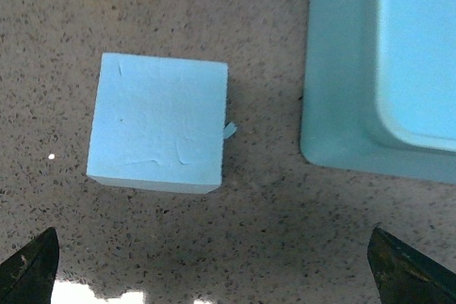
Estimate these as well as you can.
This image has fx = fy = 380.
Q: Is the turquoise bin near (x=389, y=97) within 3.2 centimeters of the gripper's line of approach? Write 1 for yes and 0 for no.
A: 0
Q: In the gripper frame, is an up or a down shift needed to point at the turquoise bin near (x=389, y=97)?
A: It's up in the gripper's frame.
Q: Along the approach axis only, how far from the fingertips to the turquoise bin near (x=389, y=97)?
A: 1.7 inches or so.
